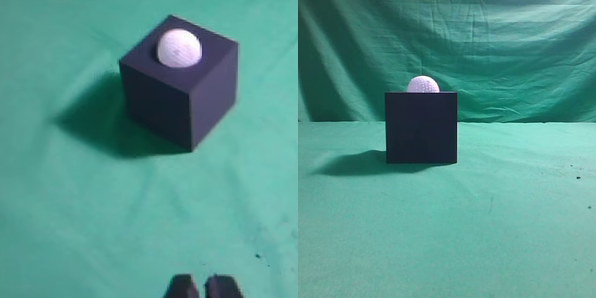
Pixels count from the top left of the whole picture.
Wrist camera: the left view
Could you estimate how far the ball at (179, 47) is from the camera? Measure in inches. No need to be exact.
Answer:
19 in
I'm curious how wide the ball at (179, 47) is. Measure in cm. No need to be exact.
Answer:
4 cm
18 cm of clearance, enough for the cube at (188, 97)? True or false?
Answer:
True
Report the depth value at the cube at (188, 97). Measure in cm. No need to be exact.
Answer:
46 cm
